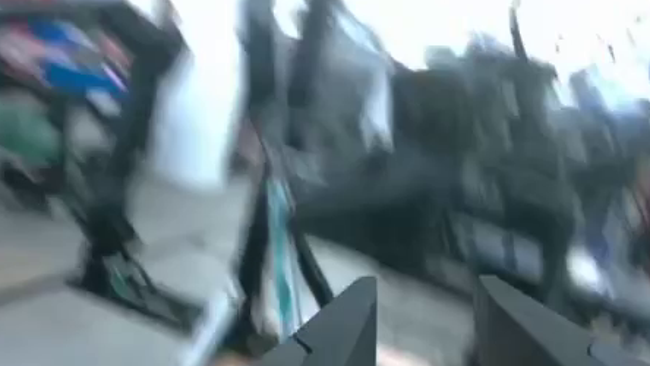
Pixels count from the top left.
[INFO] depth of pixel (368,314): 8.3 cm.
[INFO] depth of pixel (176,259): 333.6 cm.
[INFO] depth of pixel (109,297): 75.0 cm.
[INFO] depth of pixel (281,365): 6.5 cm.
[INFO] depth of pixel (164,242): 356.1 cm.
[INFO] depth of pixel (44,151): 330.2 cm.
